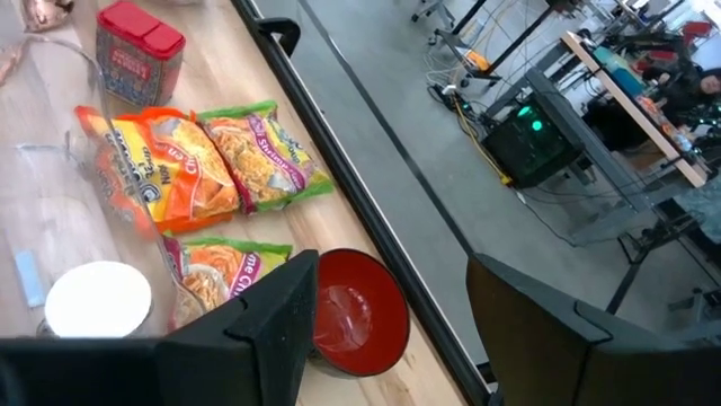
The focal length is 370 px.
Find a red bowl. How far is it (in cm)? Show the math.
Position in the image: (355, 316)
Edge pixels: (358, 376), (367, 254)
Size in pixels = sqrt((367 - 358)^2 + (376 - 254)^2) = 122 px
Real size: about 11.1 cm
Distance from the camera = focal length * real size / size in pixels = 370 * 11.1 / 122 = 33.7 cm
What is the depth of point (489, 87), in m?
3.41
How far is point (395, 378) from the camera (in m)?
0.39
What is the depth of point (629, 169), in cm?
255.9
